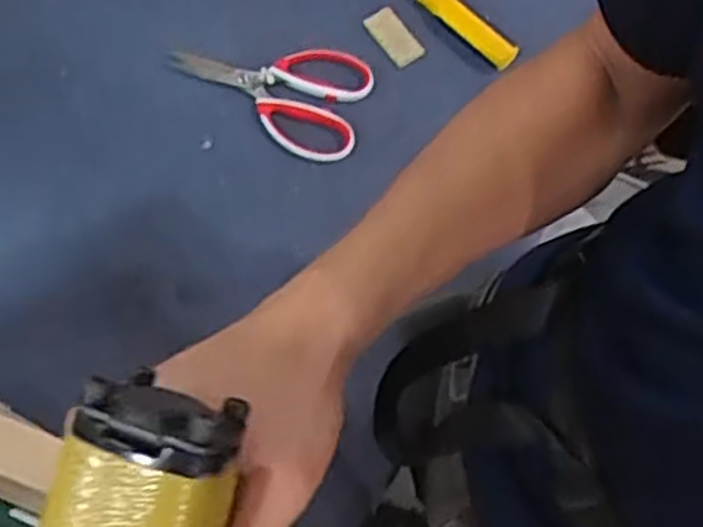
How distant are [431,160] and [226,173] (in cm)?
38.4

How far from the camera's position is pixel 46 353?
65.5cm

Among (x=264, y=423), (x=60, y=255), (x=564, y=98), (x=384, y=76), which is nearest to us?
(x=264, y=423)

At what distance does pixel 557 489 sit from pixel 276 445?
0.225 meters

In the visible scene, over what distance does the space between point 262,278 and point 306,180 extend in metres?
0.096

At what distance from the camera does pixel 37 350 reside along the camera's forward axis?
654 millimetres

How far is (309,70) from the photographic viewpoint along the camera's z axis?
75.0 cm

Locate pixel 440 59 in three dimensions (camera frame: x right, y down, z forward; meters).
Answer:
(0.082, -0.192, 0.769)

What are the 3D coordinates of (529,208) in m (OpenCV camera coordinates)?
(0.080, -0.026, 0.382)

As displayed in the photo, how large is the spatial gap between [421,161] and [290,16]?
1.525 ft

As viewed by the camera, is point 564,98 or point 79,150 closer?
point 564,98

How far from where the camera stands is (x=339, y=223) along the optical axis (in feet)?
2.451

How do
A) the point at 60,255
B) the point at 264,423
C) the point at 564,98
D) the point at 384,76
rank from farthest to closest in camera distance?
1. the point at 384,76
2. the point at 60,255
3. the point at 564,98
4. the point at 264,423

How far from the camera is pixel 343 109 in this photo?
0.744 m

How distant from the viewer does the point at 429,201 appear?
0.353 meters

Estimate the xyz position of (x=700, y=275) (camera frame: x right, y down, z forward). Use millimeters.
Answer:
(137, 4, 339)

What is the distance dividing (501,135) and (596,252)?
114 millimetres

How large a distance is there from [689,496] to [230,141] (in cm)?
49.4

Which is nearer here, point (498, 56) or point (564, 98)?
point (564, 98)

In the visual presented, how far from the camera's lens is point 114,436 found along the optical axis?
0.212 m

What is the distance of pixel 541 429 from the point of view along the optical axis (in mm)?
456

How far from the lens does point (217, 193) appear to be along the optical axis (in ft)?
2.368
